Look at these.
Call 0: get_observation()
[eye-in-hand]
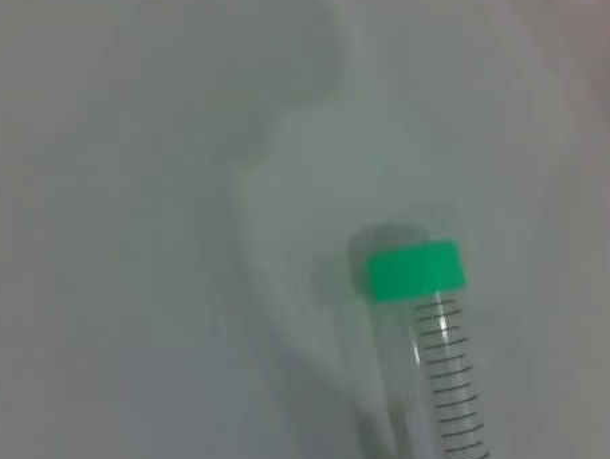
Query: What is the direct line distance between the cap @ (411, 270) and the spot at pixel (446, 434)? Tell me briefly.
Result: It comes to 1.5 inches.
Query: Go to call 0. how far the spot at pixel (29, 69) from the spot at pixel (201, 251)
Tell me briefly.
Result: They're about 2.2 inches apart.
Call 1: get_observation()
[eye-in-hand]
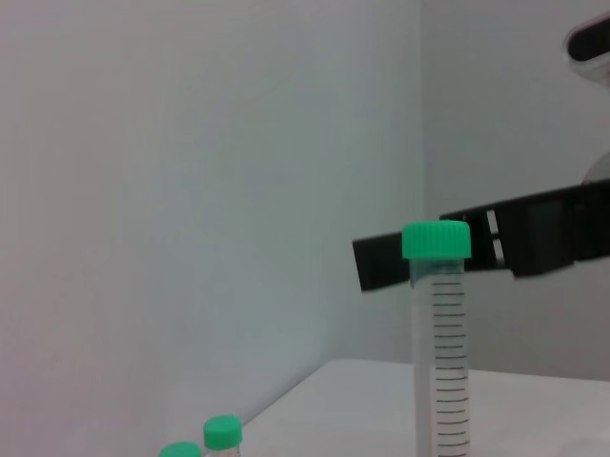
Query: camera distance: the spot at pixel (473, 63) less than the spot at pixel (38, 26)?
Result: no
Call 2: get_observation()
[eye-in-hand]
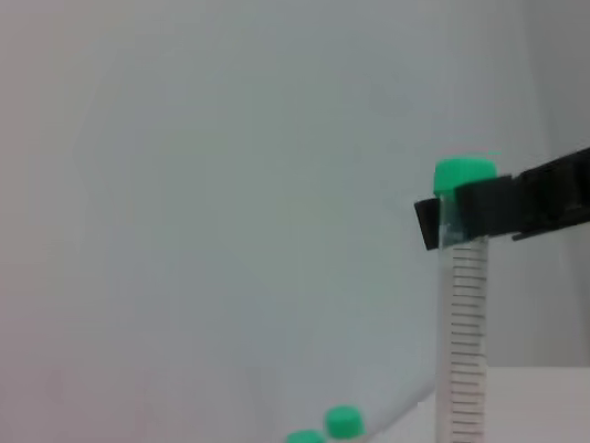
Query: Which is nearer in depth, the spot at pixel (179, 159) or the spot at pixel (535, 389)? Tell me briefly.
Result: The spot at pixel (179, 159) is closest.
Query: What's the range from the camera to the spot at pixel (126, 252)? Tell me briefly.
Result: About 17.6 inches from the camera.
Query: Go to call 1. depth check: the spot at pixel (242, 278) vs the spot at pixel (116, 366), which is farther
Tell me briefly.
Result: The spot at pixel (242, 278) is the farther one.
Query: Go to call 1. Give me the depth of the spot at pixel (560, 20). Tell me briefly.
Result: Estimated at 33.8 inches.
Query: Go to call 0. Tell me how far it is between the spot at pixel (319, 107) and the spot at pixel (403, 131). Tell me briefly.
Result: Roughly 0.8 inches in a straight line.
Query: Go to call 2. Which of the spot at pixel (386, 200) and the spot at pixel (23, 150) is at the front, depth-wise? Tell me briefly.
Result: That would be the spot at pixel (23, 150).
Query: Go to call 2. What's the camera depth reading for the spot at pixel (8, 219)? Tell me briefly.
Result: Close to 15.3 inches.
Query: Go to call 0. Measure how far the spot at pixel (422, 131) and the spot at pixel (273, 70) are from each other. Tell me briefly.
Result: My estimate is 1.5 inches.
